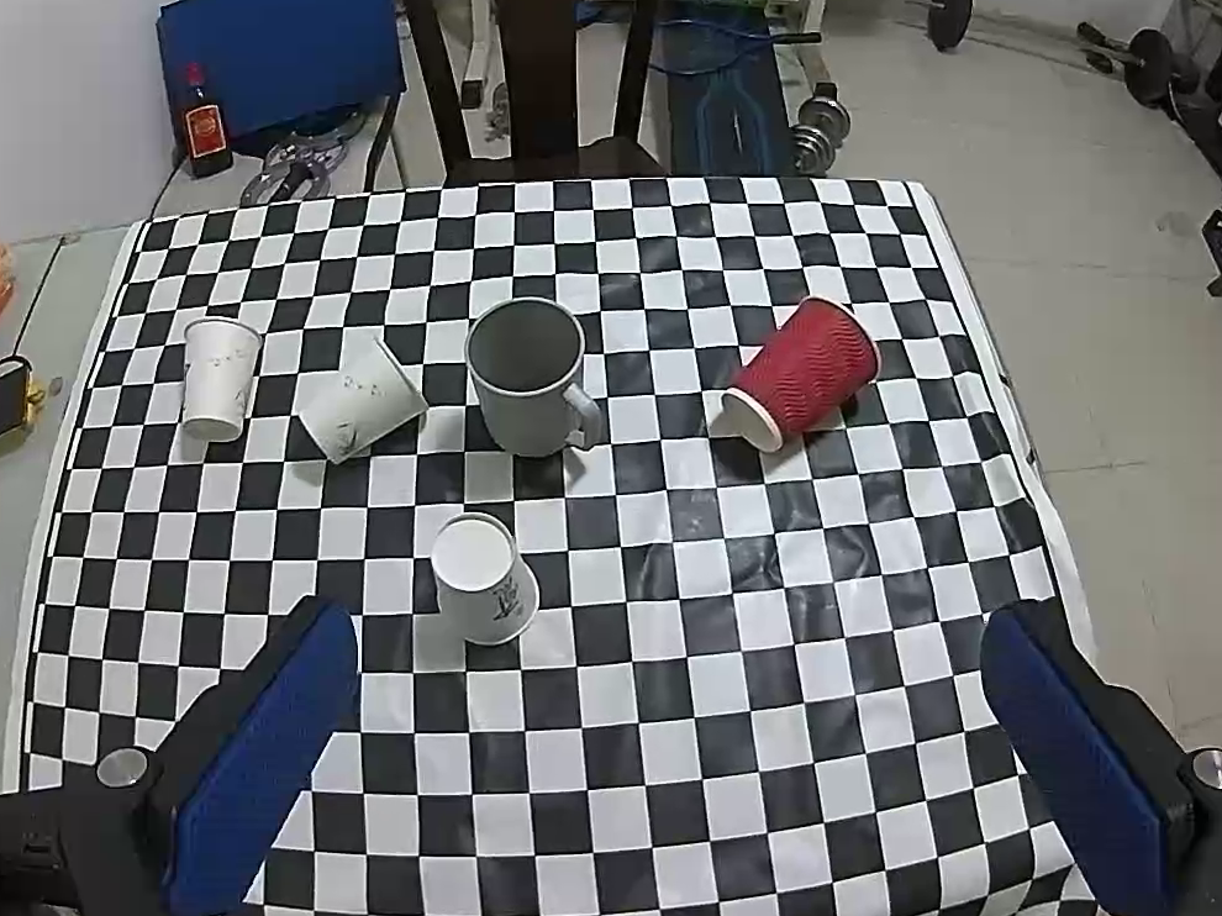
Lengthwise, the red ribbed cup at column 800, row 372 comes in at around 0.116 m.
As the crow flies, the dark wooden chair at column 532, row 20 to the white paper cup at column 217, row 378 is 0.740 m.
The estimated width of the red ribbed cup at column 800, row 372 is 0.070 m.
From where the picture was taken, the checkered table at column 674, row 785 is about 0.432 m away.
